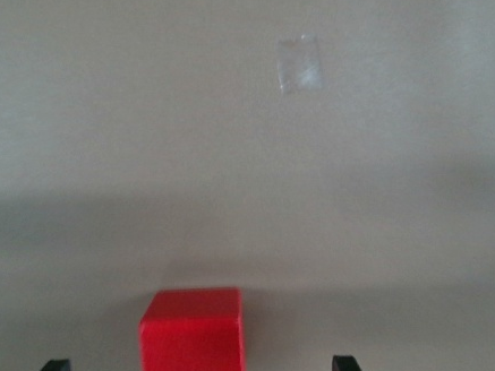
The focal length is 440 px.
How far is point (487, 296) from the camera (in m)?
0.26
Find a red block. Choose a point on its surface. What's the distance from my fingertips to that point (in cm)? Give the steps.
Where the fingertips would meet: at (204, 366), depth ~ 16.4 cm
Red block: at (191, 330), depth ~ 20.8 cm
Ahead = object depth - fingertip depth = 20.8 - 16.4 = 4.4 cm
Right of the fingertips ~ -0.9 cm
Down from the fingertips ~ 0.0 cm
Total distance = sqrt(ahead**2 + right**2 + down**2) = sqrt(4.4**2 + (-0.9)**2 + 0.0**2) = 4.5 cm
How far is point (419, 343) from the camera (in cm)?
25.8
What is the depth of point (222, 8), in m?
0.23
